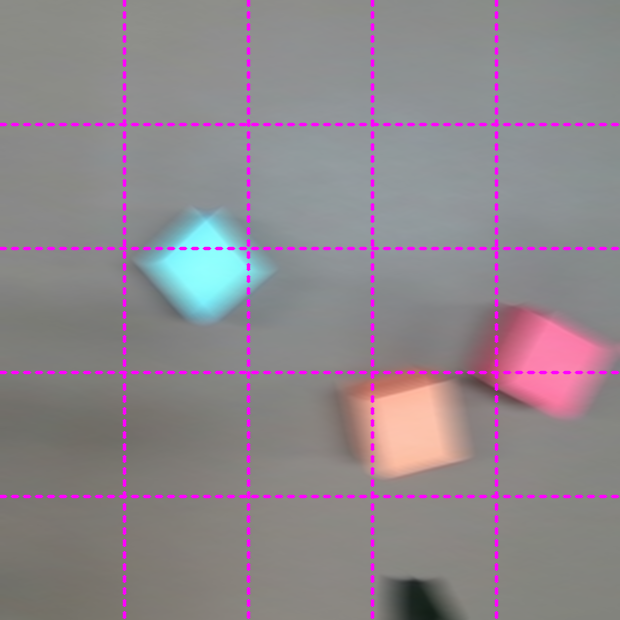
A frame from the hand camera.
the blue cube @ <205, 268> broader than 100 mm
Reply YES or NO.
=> NO
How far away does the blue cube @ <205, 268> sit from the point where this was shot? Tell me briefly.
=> Depth: 528 mm.
